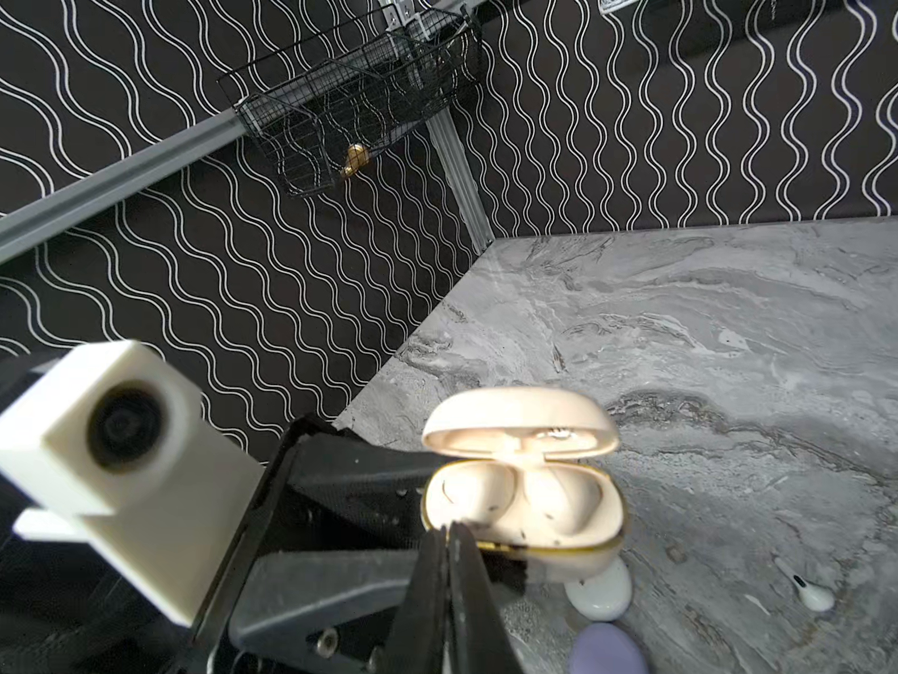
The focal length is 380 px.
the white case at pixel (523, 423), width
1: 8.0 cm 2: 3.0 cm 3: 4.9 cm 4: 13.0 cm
3
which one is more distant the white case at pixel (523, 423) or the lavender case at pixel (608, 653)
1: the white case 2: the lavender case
2
